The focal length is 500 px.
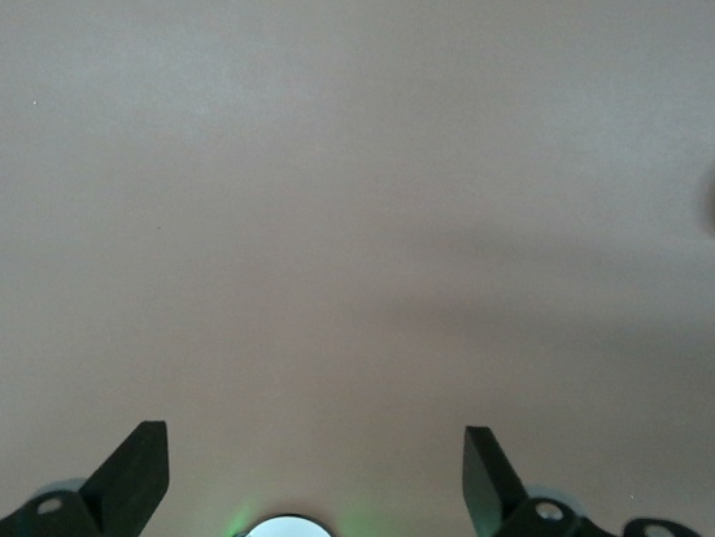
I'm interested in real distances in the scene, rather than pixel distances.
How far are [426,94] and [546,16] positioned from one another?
0.16m

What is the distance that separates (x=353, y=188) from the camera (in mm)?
628

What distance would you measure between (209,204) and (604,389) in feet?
1.91

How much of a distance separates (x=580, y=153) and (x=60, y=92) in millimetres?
641

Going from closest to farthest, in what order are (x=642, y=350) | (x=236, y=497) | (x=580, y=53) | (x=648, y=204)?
(x=580, y=53) → (x=648, y=204) → (x=642, y=350) → (x=236, y=497)

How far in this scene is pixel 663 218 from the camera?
2.099 ft

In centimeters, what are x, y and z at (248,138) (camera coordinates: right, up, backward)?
(-13.4, 16.0, -61.2)

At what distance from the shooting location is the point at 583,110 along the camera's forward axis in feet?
2.00

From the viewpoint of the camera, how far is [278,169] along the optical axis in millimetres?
621

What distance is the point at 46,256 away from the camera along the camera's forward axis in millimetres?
644

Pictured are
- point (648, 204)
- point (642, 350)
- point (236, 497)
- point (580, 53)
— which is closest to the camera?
point (580, 53)

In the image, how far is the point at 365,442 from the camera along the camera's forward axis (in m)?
0.71

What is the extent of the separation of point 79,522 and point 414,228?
56.2 centimetres

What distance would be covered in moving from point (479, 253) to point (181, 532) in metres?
0.59

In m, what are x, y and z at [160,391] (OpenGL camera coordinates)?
(-0.272, -0.169, -0.688)

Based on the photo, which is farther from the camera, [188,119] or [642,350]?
[642,350]

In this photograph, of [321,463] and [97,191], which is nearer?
[97,191]

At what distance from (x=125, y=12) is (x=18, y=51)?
0.456 ft

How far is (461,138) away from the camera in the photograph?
0.61 m

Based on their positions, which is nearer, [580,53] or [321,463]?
[580,53]

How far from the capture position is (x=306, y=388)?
2.259 feet

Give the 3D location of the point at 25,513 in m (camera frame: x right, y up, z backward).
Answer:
(-0.070, -0.051, -0.103)

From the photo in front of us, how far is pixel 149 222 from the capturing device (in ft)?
2.08
